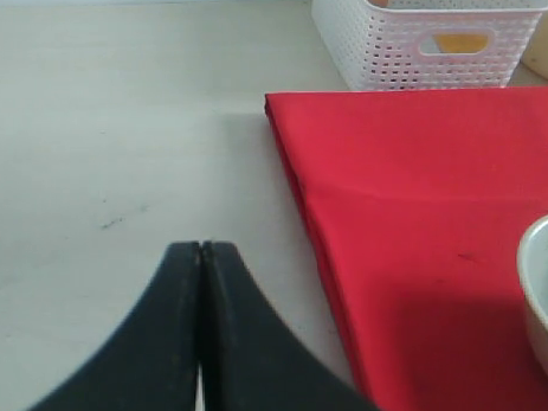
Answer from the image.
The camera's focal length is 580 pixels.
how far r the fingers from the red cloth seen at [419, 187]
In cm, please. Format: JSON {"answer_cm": 31.0}
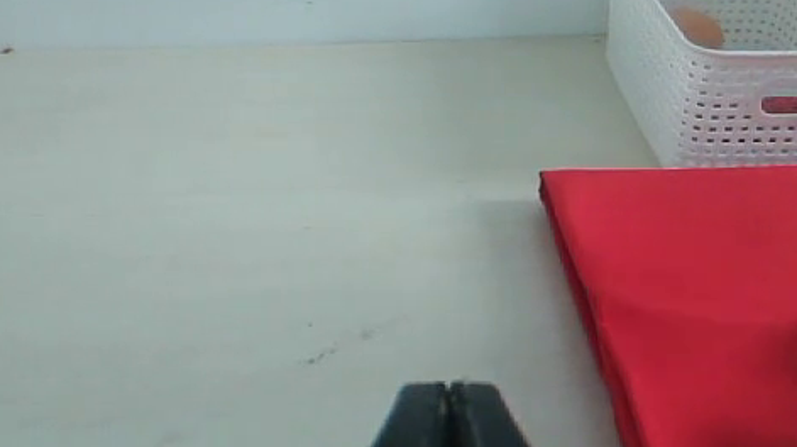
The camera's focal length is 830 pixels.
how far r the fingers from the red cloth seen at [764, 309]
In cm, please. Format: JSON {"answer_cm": 30.8}
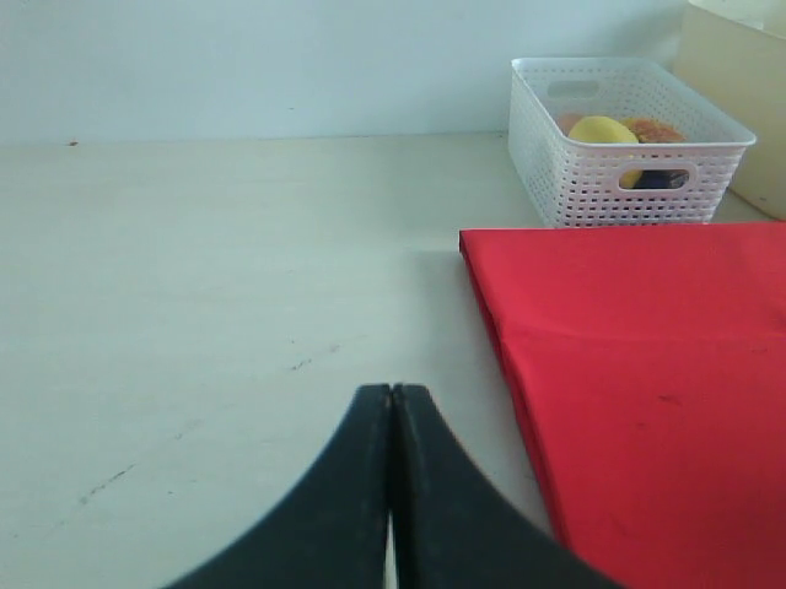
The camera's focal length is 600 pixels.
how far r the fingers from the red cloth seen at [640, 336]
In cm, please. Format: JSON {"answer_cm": 30.0}
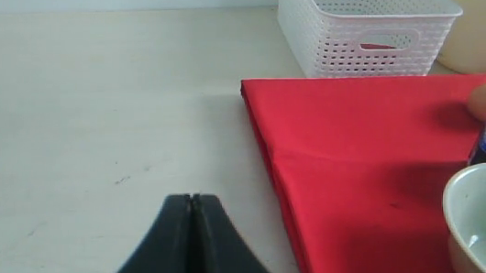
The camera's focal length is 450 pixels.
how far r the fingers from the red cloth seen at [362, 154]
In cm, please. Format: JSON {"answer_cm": 30.8}
